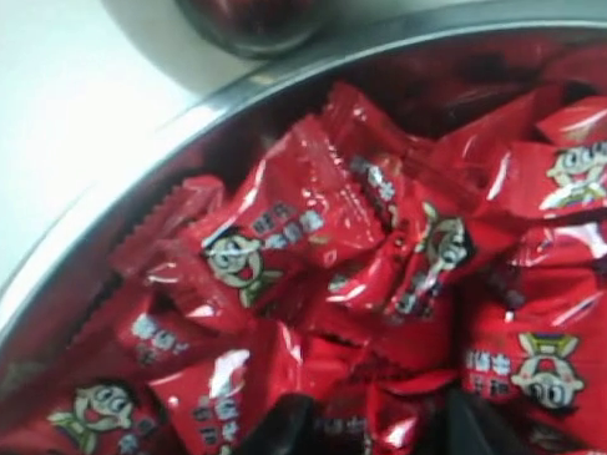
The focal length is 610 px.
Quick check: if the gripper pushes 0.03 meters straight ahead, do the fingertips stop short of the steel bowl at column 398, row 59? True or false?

True

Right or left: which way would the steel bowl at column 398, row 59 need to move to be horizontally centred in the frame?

left

